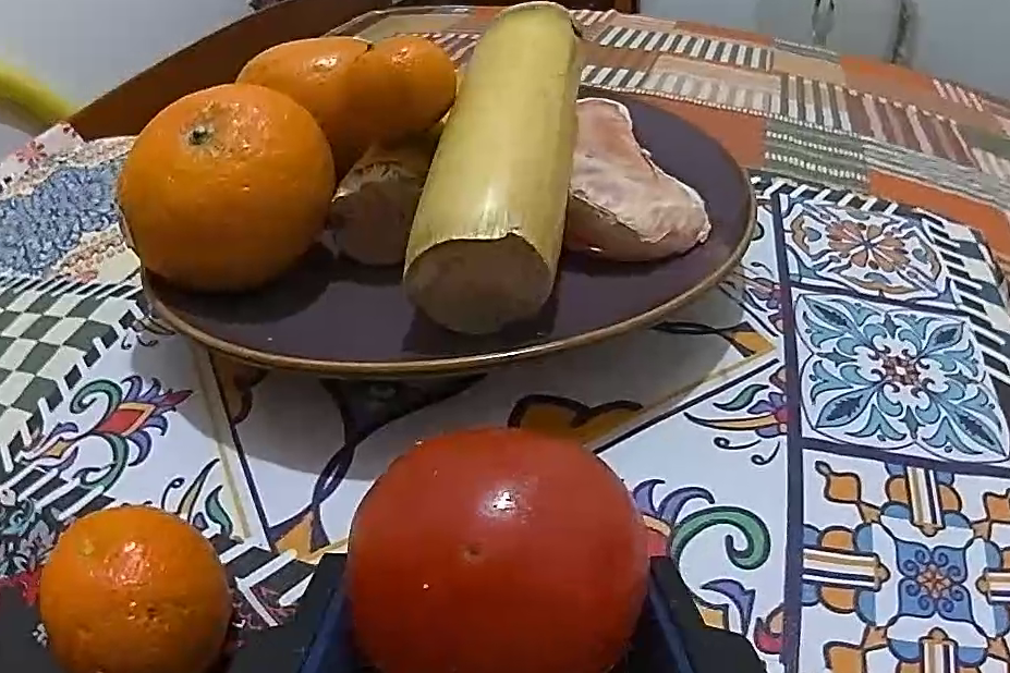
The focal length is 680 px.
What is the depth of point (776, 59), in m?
0.922
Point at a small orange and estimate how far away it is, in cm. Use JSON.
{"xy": [136, 603], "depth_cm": 9.7}
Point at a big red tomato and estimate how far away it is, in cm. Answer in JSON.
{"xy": [499, 574], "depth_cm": 9.0}
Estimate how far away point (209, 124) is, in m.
0.157
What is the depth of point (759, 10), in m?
1.374
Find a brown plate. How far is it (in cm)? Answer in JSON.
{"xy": [684, 282], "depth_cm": 15.7}
